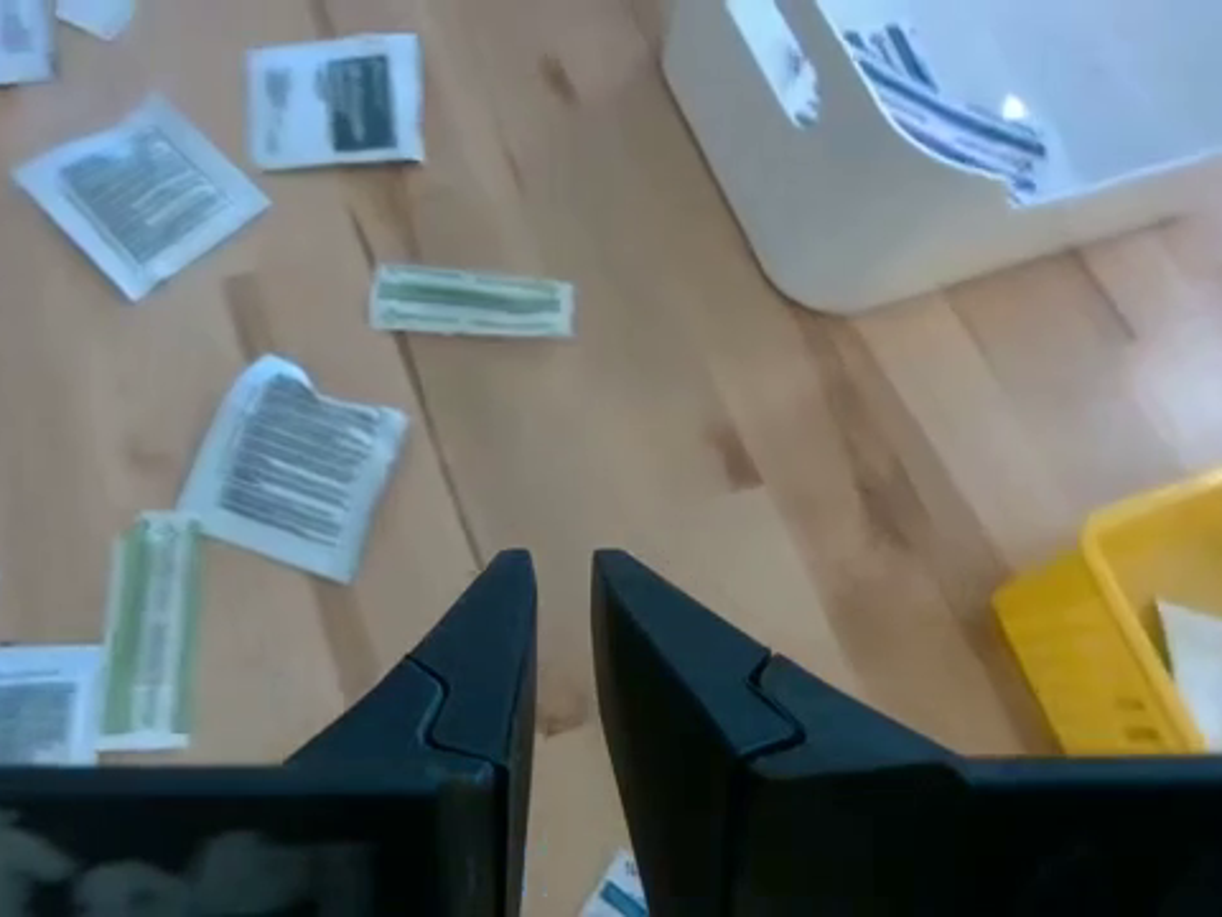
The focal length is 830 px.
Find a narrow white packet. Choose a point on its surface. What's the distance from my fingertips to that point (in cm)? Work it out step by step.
Where the fingertips would meet: at (582, 594), depth ≈ 10.9 cm
Narrow white packet: at (299, 447), depth ≈ 22.8 cm
Forward = object depth − fingertip depth = 22.8 − 10.9 = 11.9 cm
Right of the fingertips ≈ -6.6 cm
Down from the fingertips ≈ -2.0 cm
Total distance = √(forward² + right² + down²) = √(11.9² + (-6.6)² + (-2.0)²) = 13.8 cm
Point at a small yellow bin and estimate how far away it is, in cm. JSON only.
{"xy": [1205, 546], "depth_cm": 24.4}
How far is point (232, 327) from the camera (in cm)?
24.2
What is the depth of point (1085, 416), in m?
0.26
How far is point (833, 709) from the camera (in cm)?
6.5
